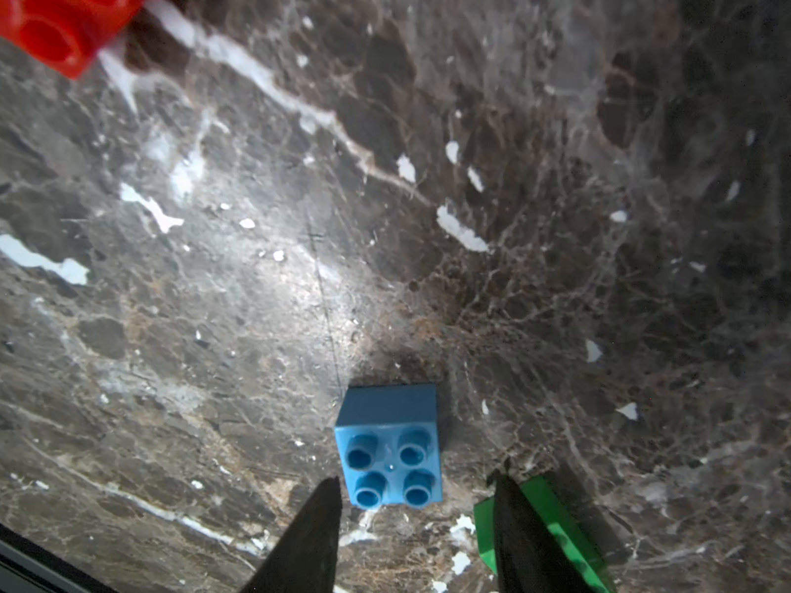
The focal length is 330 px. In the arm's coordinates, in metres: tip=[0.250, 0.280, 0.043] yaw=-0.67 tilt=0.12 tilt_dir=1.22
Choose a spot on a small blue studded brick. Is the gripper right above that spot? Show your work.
Small blue studded brick: at (387, 446)
Spot straight below the gripper: (413, 469)
Gap right in the picture ≈ -0.009 m
Gap up in the picture ≈ 0.006 m
Picture right, in the arm's axes = (cos(yaw), sin(yaw)) = (cos(-0.67), sin(-0.67)) = (0.784, -0.621)
Picture up, in the arm's axes = (-sin(yaw), cos(yaw)) = (0.621, 0.784)
Move = gap right * picture right + gap up * picture up = -0.009 * (0.784, -0.621) + 0.006 * (0.621, 0.784) = (-0.003, 0.010) m
Target = tip + move = (0.250, 0.280) + (-0.003, 0.010) = (0.247, 0.290) m
Distance to move = sqrt((-0.003)^2 + 0.010^2) = 0.010 m
Lined up (within 0.02 m)? 0.010 < 0.02, so yes
